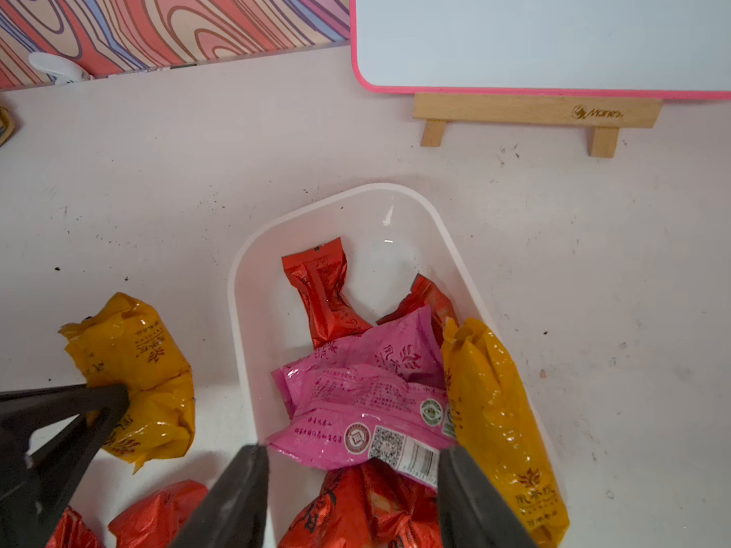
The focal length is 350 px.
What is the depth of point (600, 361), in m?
0.265
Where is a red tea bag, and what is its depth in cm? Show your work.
Location: (315, 268)
Endpoints: (310, 249), (341, 337)
Size in pixels = sqrt((341 - 310)^2 + (337 - 249)^2) = 93 px
Physical size: about 7.4 cm
Distance = focal length * physical size / size in pixels = 350 * 7.4 / 93 = 27.8 cm
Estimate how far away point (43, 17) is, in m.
0.457
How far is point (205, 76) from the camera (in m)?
0.456
